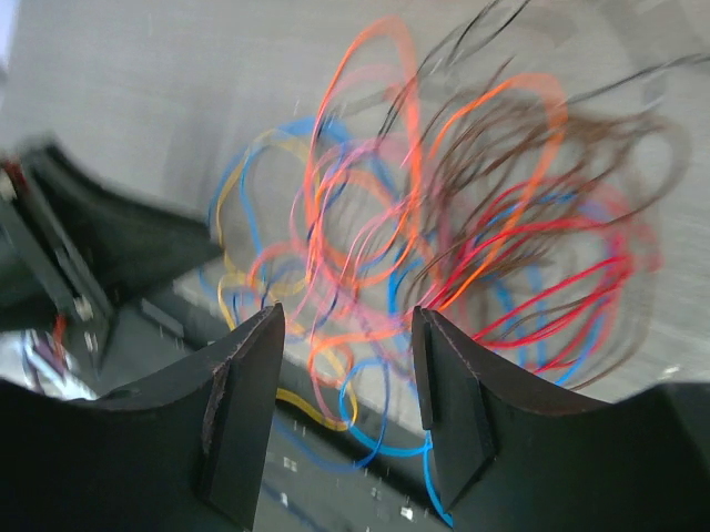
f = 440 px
### Depth-wise, how much farther is pixel (x=64, y=92) than pixel (x=69, y=184)? In inches, please. Answer in JSON.
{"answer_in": 9.4}

### If you stretched a string from pixel (x=64, y=92) straight to pixel (x=69, y=184), how long would it be? In inches, please. Answer in JSON.
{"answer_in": 12.8}

### How distant is pixel (x=56, y=72) from pixel (x=589, y=139)? In inches, please. Answer in JSON.
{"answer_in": 21.7}

### Is pixel (x=56, y=72) nearer to the camera than pixel (x=589, y=139), or the other way round? Answer in JSON.
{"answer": "pixel (x=589, y=139)"}

### depth check: pixel (x=543, y=39) vs pixel (x=448, y=447), which is farther
Answer in JSON.
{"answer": "pixel (x=543, y=39)"}

